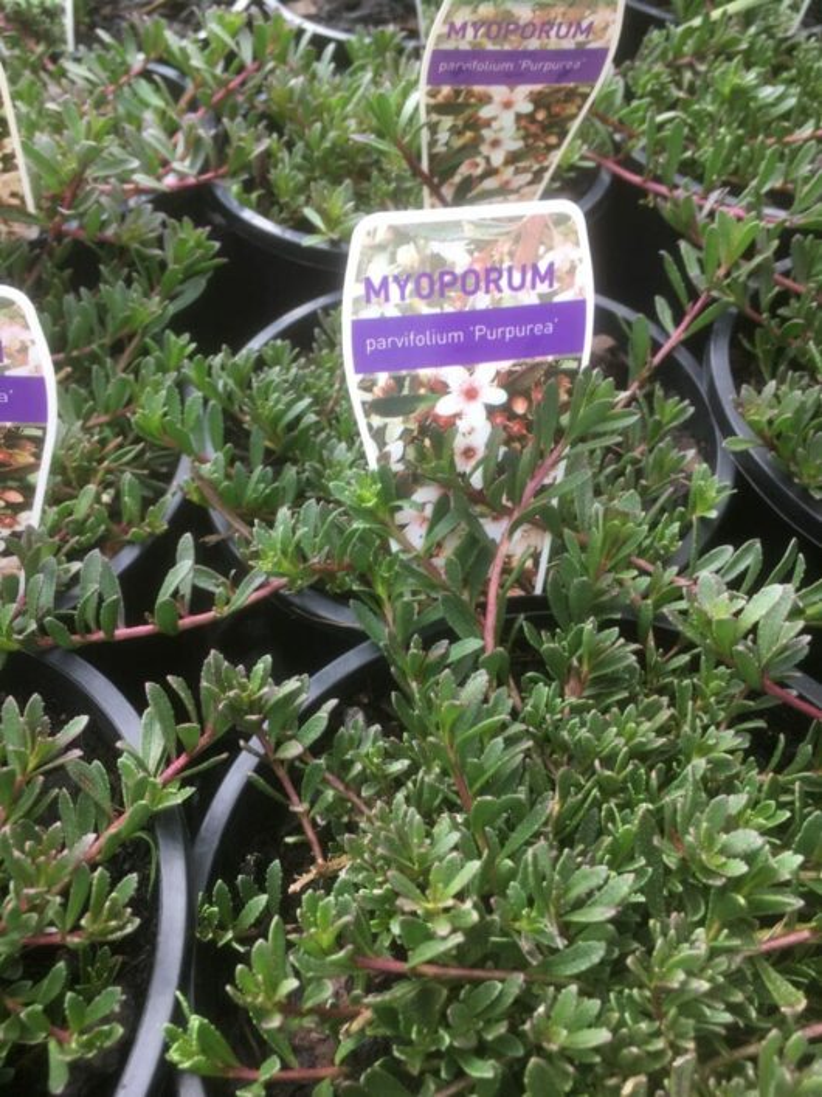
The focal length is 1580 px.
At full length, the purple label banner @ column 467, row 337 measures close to 0.06 m.
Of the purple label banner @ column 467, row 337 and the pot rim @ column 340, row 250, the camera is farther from the pot rim.
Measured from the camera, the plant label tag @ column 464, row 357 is 0.39 m away.
